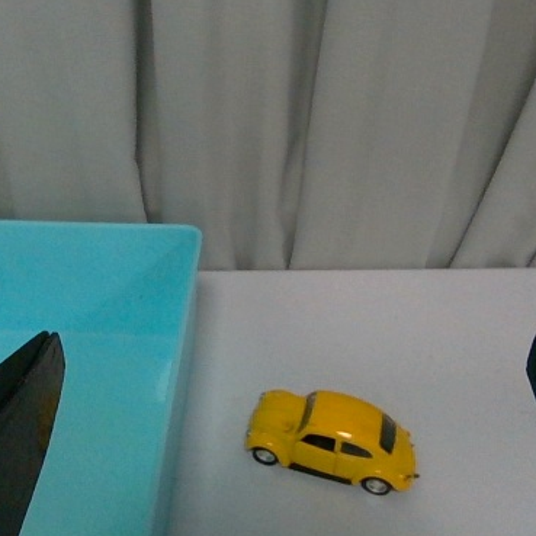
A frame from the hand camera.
<question>do i go right to grab the yellow beetle toy at [331, 437]? Return a boolean.</question>
<answer>True</answer>
<question>In the wrist-mounted camera's frame, is an up or a down shift needed to point at the yellow beetle toy at [331, 437]? Tell me briefly.</question>
<answer>Down, as the camera sees it.</answer>
